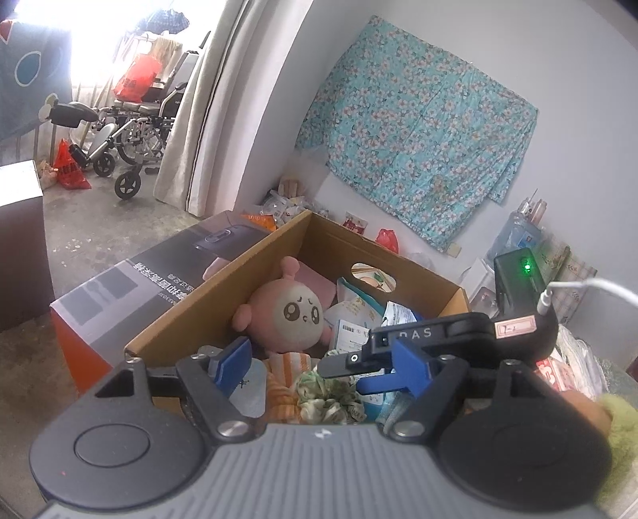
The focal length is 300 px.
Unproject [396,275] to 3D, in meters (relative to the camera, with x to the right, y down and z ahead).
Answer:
(0.126, 0.004, 0.493)

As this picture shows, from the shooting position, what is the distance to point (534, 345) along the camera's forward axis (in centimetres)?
16.7

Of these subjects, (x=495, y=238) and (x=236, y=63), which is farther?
(x=495, y=238)

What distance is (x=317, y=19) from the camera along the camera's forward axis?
1152 mm

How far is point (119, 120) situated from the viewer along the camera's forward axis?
1.205 meters

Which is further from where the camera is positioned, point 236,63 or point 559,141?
point 559,141

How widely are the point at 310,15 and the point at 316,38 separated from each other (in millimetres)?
195

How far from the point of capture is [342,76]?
1639mm

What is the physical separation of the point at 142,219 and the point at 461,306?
1.416 meters

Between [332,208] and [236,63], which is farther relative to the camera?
[332,208]

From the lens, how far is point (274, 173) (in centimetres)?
182.7

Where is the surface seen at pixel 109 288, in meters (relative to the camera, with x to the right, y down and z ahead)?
(-0.313, 0.024, 0.364)

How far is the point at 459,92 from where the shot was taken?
149.9 cm

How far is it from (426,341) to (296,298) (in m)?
0.174

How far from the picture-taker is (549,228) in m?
1.582

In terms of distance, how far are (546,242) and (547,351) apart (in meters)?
1.952

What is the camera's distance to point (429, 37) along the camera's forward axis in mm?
1407
